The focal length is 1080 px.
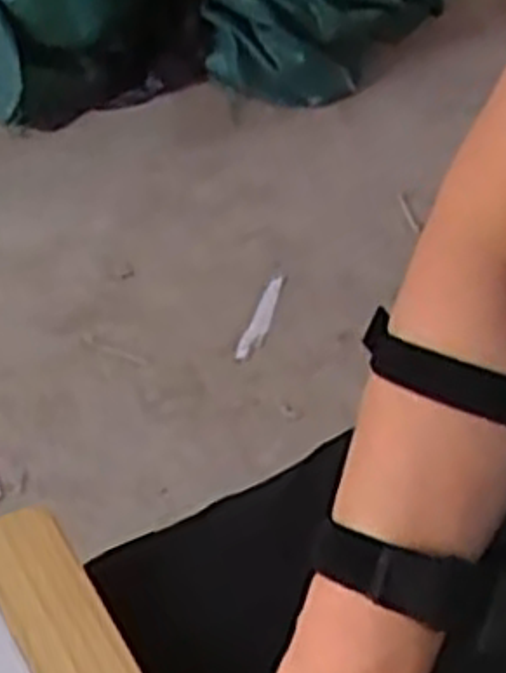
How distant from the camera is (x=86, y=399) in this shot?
44.99 inches

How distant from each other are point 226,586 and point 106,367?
2.143 feet

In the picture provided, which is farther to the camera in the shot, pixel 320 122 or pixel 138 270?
pixel 320 122

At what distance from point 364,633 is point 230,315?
833 mm

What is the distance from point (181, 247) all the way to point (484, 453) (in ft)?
2.941

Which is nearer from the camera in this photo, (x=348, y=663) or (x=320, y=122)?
(x=348, y=663)

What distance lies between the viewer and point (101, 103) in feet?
4.675

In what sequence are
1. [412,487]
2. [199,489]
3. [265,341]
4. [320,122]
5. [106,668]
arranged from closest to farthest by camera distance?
[412,487], [106,668], [199,489], [265,341], [320,122]

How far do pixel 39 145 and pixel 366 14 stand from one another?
452 millimetres

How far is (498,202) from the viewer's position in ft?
1.257

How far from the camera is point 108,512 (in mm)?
1061

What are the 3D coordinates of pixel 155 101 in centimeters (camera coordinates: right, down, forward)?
(-12.9, -31.1, 142.0)

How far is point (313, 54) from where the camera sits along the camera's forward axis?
55.01 inches

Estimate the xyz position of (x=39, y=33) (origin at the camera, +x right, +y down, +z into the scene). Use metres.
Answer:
(-0.271, -0.384, 1.344)

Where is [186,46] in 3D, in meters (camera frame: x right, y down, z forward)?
(-0.092, -0.406, 1.499)

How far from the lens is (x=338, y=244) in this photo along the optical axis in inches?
50.93

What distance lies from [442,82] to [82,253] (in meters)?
0.568

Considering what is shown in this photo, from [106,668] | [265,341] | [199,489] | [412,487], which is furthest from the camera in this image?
[265,341]

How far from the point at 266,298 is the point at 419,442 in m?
0.851

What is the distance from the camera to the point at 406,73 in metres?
1.482

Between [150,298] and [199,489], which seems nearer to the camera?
[199,489]

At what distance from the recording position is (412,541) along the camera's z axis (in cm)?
40.0

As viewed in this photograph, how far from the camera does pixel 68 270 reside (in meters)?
1.219
